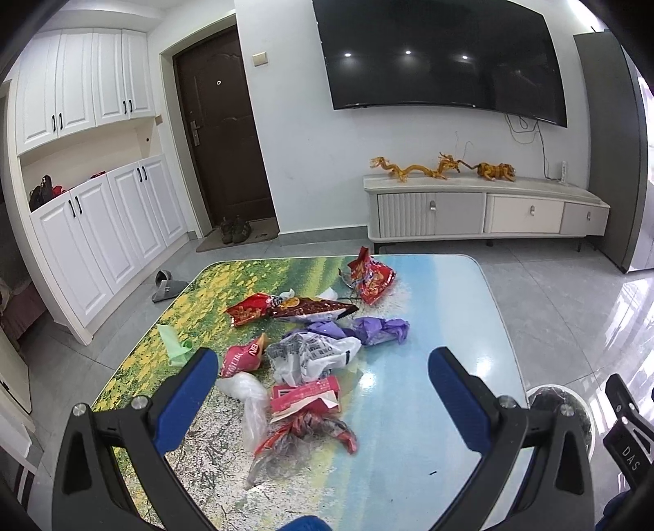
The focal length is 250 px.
What depth does the camera see the point at column 207, row 108 at? Answer: Roughly 176 centimetres.
Can you tell how far the point at column 410, row 442 is from the camera? Answer: Roughly 18 centimetres.
Which has the larger distance to the camera, the point at column 315, row 150 or the point at column 342, row 338? Answer: The point at column 315, row 150.
